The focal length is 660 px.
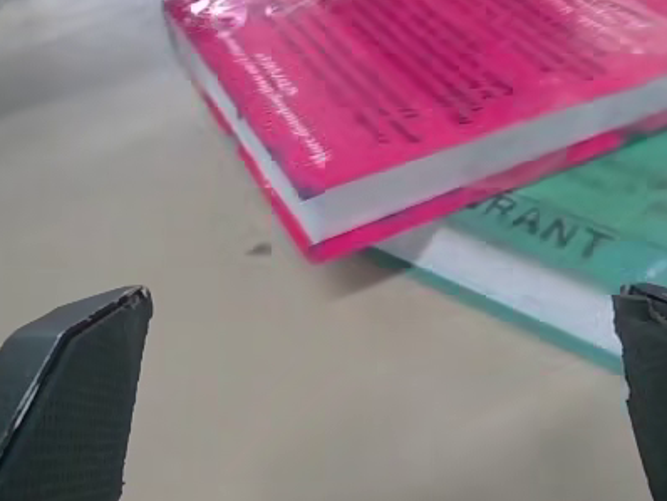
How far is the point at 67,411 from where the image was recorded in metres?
0.070

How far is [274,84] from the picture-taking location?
0.777ft

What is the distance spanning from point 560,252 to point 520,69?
0.229 ft

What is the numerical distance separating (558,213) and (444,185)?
39 millimetres

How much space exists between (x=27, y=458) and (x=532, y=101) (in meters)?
0.195

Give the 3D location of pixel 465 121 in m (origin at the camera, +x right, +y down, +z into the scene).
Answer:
(0.042, -0.042, 0.213)

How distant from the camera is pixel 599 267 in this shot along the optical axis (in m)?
0.200

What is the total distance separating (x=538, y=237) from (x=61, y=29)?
0.333 metres

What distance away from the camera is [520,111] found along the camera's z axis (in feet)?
0.705

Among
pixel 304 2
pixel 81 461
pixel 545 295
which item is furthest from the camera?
pixel 304 2

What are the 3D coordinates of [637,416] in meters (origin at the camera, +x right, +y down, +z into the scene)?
(0.042, 0.023, 0.093)

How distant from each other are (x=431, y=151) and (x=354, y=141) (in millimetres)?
24

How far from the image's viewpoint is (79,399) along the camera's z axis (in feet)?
0.242

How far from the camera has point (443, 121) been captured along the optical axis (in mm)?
214

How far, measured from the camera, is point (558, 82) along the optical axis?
8.83 inches

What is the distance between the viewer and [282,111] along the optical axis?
0.225 metres

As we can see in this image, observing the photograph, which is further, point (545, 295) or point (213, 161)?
point (213, 161)

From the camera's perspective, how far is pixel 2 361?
0.232 feet

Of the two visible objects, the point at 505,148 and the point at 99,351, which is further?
the point at 505,148

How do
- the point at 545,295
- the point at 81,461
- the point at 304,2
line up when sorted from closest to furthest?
the point at 81,461
the point at 545,295
the point at 304,2

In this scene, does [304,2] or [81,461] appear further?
[304,2]

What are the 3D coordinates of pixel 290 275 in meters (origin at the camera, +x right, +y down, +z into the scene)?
(-0.016, 0.009, 0.246)

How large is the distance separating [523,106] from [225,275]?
0.121 m
